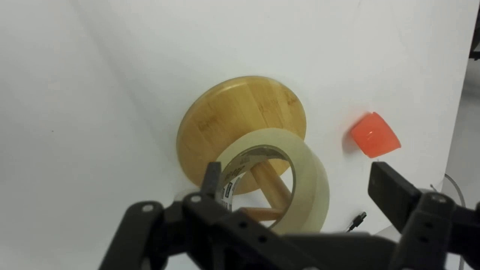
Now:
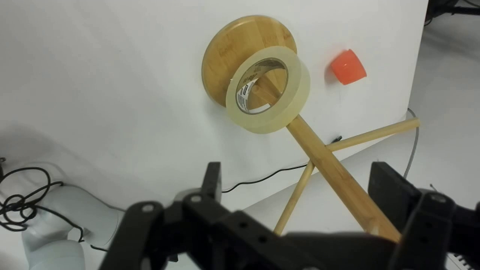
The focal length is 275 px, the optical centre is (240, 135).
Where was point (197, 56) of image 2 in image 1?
[169, 131]
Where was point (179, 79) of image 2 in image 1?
[144, 161]
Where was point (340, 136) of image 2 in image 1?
[364, 213]
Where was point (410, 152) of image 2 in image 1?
hidden
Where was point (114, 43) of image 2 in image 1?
[44, 122]
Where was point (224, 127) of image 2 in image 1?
hidden
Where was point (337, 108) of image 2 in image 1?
[359, 181]
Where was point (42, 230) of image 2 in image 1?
out of view
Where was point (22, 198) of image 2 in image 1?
out of view
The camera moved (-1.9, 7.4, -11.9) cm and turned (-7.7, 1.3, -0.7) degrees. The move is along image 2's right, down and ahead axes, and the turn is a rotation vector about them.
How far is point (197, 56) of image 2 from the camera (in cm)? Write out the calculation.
In image 1: (169, 131)
Lens distortion: small
Without the rotation = (169, 131) rotated by (7.7, -1.3, 0.7) degrees = (162, 93)
Parallax in y = 93 - 56 = 37 px
Pixels from centre = 93 - 135 = -42 px
Depth = (focal length × move down - pixels from centre × move ahead) / parallax = (275 × 7.4 - (-42) × (-11.9)) / 37 = (2035 - 499.8) / 37 = 1535.2 / 37 = 41.5 cm
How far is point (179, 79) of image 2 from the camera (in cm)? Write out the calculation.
In image 1: (144, 161)
Lens distortion: small
Without the rotation = (144, 161) rotated by (7.7, -1.3, 0.7) degrees = (137, 123)
Parallax in y = 123 - 79 = 44 px
Pixels from centre = 123 - 135 = -12 px
Depth = (focal length × move down - pixels from centre × move ahead) / parallax = (275 × 7.4 - (-12) × (-11.9)) / 44 = (2035 - 142.8) / 44 = 1892.2 / 44 = 43.0 cm
